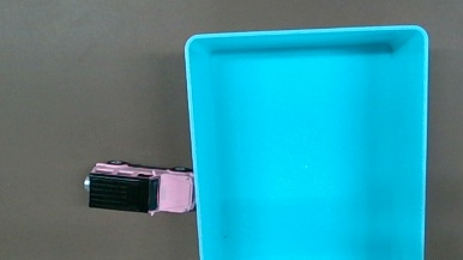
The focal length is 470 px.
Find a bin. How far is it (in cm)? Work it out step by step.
Pixel: (413, 179)
Edges: (194, 183), (426, 174)
Size in pixels = sqrt((426 - 194)^2 + (183 - 174)^2) = 232 px
Physical size: about 24.0 cm
Distance = focal length * physical size / size in pixels = 470 * 24.0 / 232 = 48.6 cm
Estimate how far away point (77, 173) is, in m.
0.580
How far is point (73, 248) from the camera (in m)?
0.595
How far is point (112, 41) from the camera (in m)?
0.553
